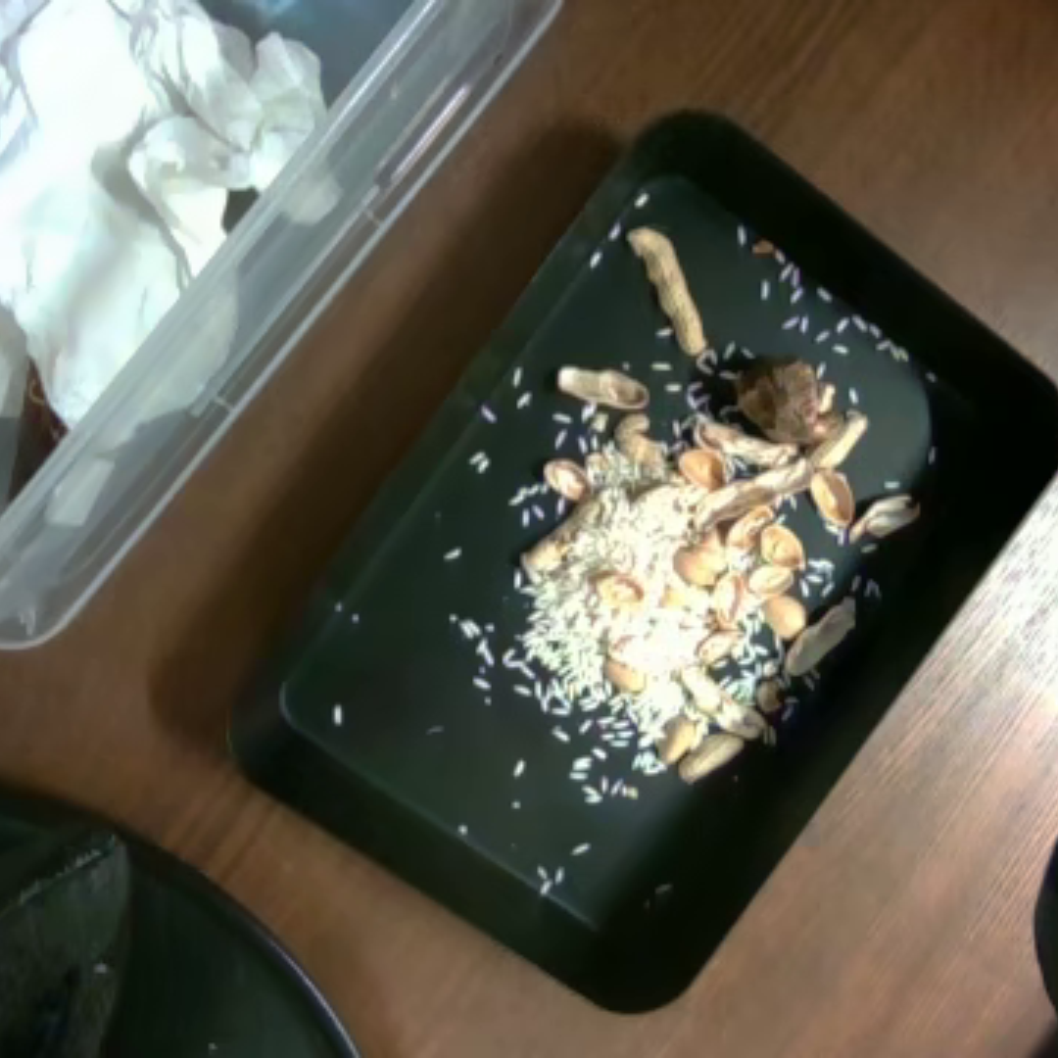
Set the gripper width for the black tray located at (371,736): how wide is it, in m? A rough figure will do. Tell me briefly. Width-wise, the black tray located at (371,736) comes in at 0.20 metres.
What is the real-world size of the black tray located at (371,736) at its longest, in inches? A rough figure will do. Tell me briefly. Measured along its longest side, the black tray located at (371,736) is about 11 inches.
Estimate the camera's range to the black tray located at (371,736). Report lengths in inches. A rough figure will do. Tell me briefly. The z-distance from the camera to the black tray located at (371,736) is 14 inches.
